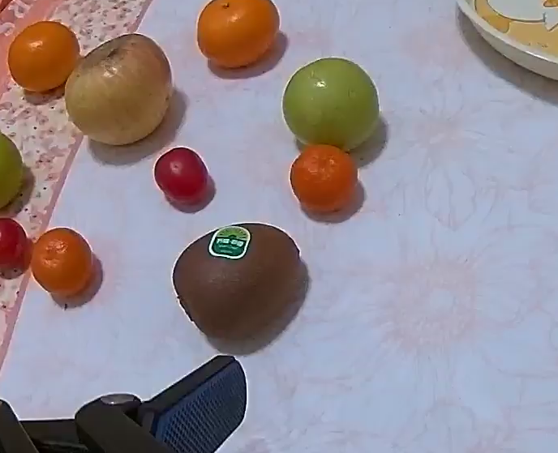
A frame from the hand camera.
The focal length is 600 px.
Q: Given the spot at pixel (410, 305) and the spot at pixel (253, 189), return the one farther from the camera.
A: spot at pixel (253, 189)
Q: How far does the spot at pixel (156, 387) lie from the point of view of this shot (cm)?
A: 30
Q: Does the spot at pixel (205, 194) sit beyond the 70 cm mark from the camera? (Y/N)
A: N
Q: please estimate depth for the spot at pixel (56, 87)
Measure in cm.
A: 45
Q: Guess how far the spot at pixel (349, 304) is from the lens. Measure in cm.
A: 30
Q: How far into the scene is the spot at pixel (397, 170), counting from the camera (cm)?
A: 34
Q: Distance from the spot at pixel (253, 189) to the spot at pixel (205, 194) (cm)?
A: 3
